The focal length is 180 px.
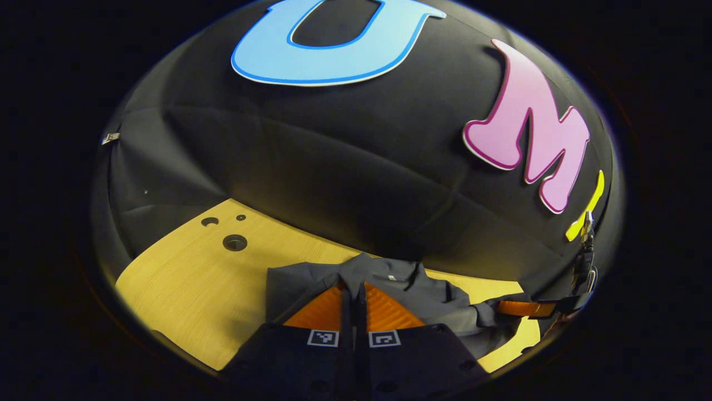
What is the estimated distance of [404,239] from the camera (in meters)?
0.338

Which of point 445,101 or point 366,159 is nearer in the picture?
point 445,101

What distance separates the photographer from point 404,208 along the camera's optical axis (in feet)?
0.935

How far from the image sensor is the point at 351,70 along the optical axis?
16.5cm

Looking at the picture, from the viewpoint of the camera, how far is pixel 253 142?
259 millimetres

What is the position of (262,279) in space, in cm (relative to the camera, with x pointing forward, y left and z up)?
(25.9, 16.5, -15.3)

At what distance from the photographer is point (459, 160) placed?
0.211 m

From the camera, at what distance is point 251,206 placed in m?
0.400

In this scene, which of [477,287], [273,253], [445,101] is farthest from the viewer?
[477,287]

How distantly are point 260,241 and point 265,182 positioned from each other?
147 millimetres

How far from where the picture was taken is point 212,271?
222mm

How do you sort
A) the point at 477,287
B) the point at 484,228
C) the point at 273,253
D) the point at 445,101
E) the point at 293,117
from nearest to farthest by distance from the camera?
1. the point at 445,101
2. the point at 293,117
3. the point at 484,228
4. the point at 273,253
5. the point at 477,287

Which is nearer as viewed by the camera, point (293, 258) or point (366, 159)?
point (366, 159)

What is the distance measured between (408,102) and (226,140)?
33.2 centimetres

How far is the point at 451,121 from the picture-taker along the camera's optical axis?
0.597ft

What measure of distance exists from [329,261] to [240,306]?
0.710 ft

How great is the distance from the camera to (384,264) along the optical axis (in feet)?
1.226

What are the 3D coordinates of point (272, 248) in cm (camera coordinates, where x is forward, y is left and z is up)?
(34.0, 17.7, -10.8)

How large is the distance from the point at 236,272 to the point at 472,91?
1.602 feet

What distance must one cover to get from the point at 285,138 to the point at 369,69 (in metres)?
0.170

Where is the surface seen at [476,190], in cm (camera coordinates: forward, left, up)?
(23.0, -19.0, 2.4)

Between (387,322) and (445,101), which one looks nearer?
(387,322)

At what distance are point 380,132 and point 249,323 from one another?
361 mm
